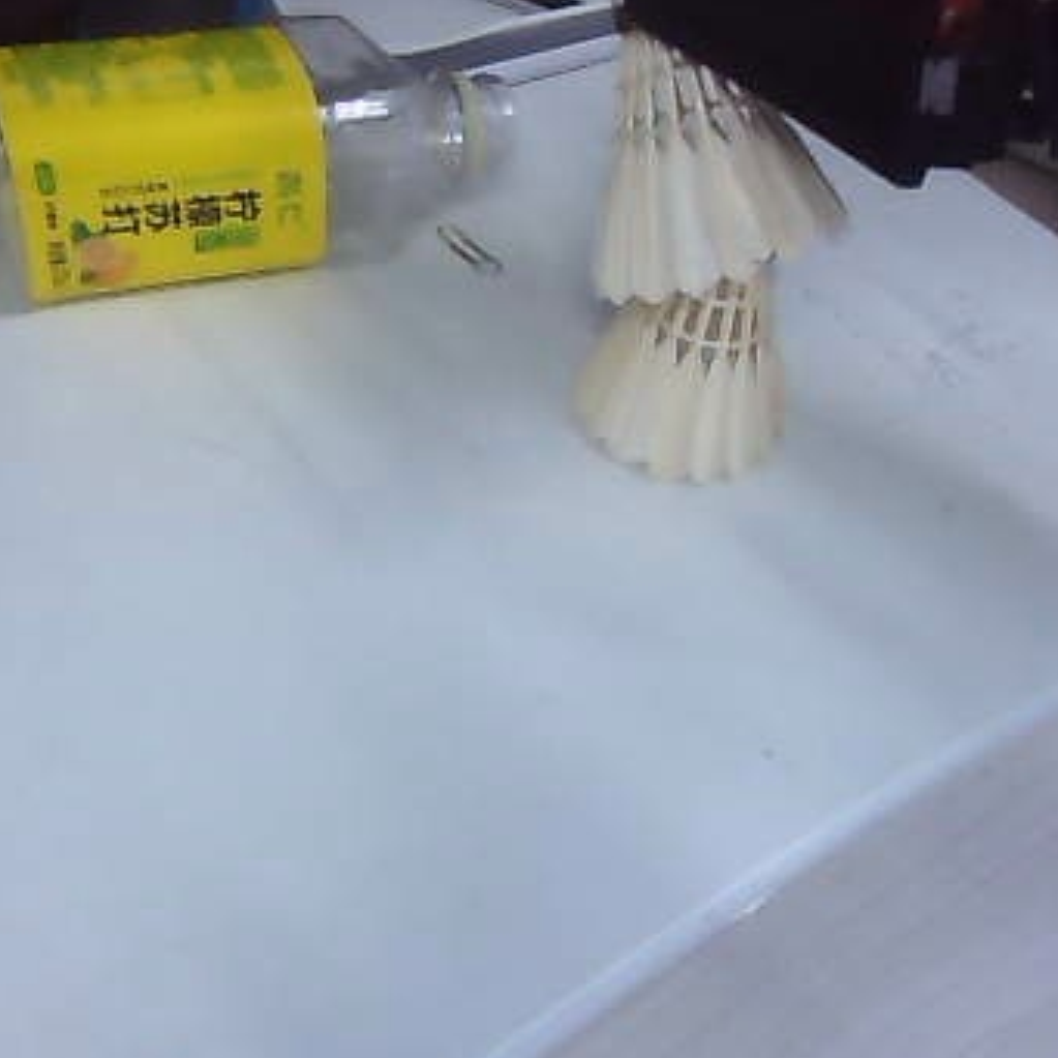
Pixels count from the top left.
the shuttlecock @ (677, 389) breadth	0.06 m
